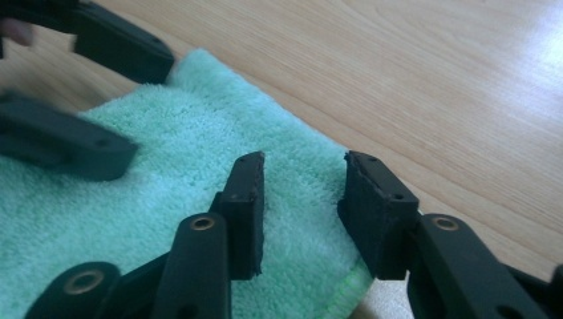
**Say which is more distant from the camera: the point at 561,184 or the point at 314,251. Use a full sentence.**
Checking the point at 561,184 against the point at 314,251, the farther from the camera turns out to be the point at 561,184.

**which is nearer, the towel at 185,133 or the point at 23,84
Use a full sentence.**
Comparing the towel at 185,133 and the point at 23,84, the smaller distance from the camera belongs to the towel at 185,133.

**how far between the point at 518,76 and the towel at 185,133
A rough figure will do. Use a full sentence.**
A straight line from the point at 518,76 to the towel at 185,133 would be 17 centimetres long.

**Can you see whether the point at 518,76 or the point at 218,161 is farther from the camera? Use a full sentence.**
Given the point at 518,76 and the point at 218,161, the farther one from the lens is the point at 518,76.

